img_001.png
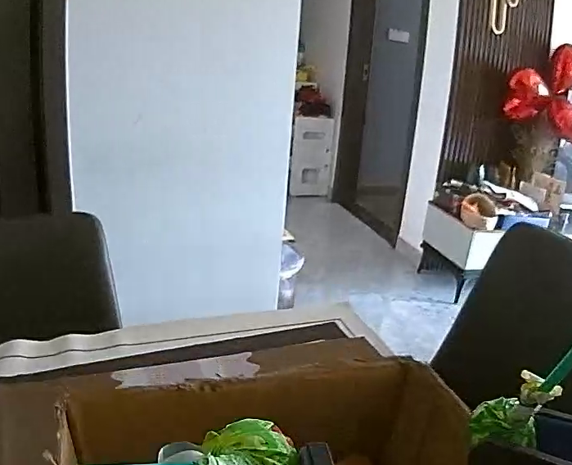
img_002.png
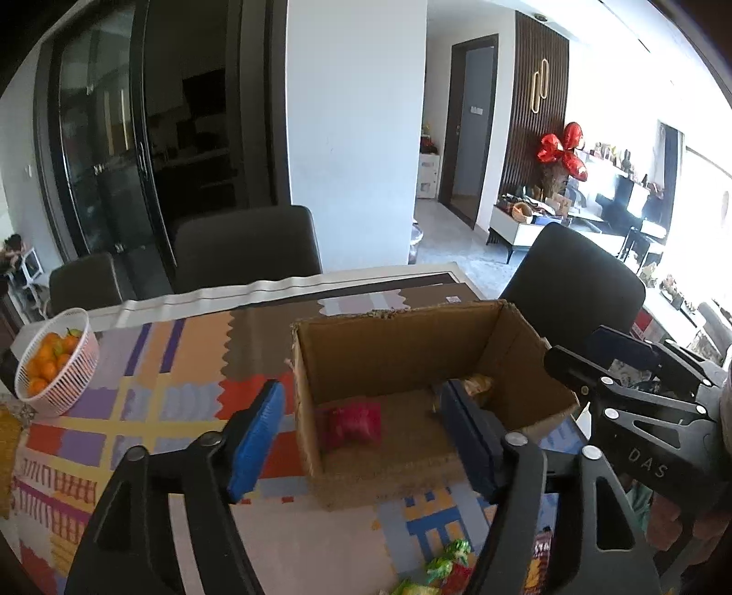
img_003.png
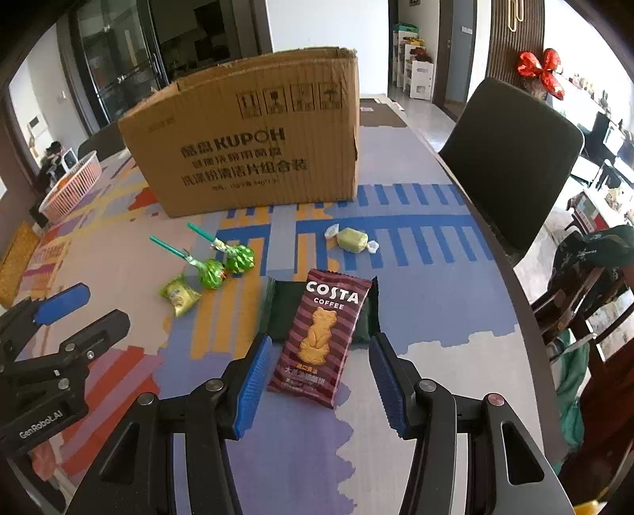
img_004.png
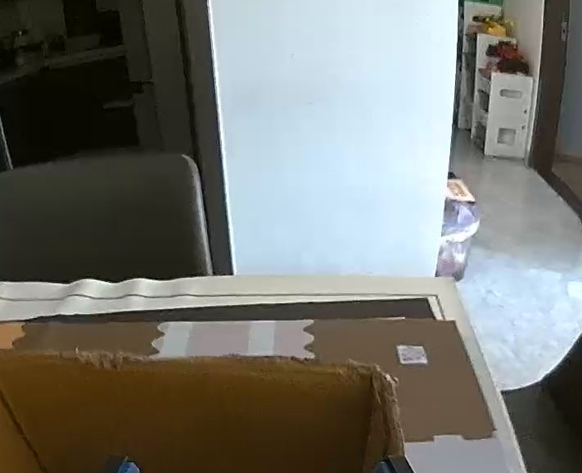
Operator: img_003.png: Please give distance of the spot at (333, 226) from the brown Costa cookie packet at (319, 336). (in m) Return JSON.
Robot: {"answer_m": 0.11}
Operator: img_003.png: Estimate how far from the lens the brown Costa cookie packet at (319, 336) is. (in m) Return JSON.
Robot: {"answer_m": 0.16}
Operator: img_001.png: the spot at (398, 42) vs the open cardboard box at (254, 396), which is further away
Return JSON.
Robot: {"answer": "spot at (398, 42)"}
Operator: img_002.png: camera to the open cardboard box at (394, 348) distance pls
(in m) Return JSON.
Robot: {"answer_m": 0.30}
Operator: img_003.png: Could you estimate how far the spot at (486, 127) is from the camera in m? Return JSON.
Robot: {"answer_m": 0.46}
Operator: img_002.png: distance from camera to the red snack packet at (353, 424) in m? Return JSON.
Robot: {"answer_m": 0.29}
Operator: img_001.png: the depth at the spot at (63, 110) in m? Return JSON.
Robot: {"answer_m": 1.15}
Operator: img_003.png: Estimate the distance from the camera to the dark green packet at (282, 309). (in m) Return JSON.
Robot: {"answer_m": 0.18}
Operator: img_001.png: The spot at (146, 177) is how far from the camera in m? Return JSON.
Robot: {"answer_m": 1.30}
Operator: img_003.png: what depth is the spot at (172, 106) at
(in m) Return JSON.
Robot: {"answer_m": 0.14}
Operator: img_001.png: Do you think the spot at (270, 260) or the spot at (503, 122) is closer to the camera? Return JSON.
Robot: {"answer": "spot at (270, 260)"}
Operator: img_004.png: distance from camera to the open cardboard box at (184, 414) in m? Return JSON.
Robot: {"answer_m": 0.26}
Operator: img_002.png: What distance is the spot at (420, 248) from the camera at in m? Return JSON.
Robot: {"answer_m": 2.30}
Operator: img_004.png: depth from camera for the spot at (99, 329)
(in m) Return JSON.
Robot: {"answer_m": 0.52}
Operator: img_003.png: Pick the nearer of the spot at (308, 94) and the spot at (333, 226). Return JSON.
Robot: {"answer": "spot at (308, 94)"}
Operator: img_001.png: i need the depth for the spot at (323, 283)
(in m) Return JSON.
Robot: {"answer_m": 2.47}
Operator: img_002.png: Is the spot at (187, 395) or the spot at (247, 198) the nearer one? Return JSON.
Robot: {"answer": "spot at (187, 395)"}
